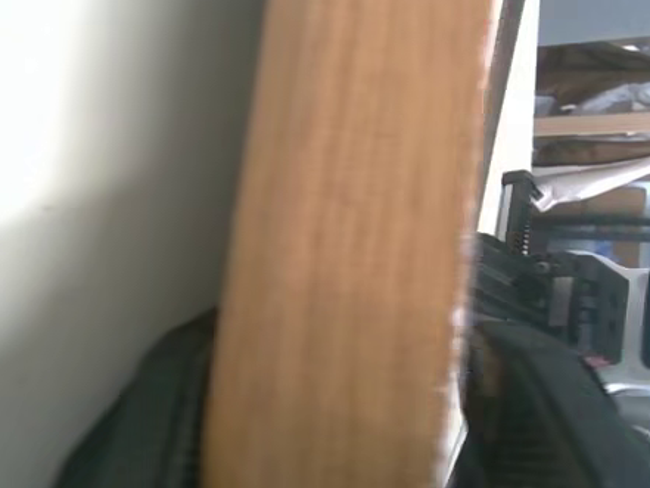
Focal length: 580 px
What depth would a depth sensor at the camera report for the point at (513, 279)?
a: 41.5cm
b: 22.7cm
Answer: b
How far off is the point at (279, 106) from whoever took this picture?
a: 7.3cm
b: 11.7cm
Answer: a
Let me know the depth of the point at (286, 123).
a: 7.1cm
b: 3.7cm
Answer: a
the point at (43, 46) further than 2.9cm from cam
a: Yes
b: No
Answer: a
